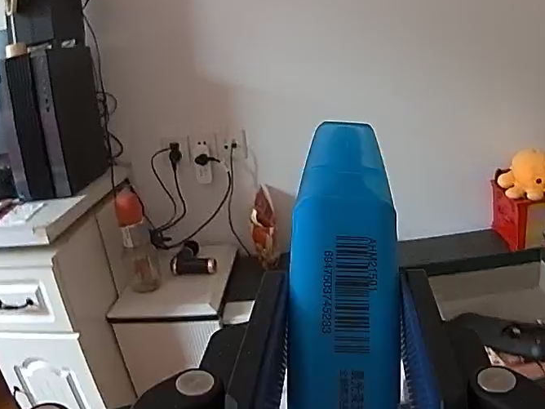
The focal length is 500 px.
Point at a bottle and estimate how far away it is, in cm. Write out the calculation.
Pixel: (343, 287)
Edges: (288, 317), (399, 317)
Apparent size = 399 − 288 = 111 px
True size ≈ 2.4 cm
Depth = focal length × true size / apparent size = 500 × 2.4 / 111 = 10.8 cm
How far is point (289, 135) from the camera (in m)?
1.449
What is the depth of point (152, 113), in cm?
140.8
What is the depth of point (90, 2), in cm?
132.5
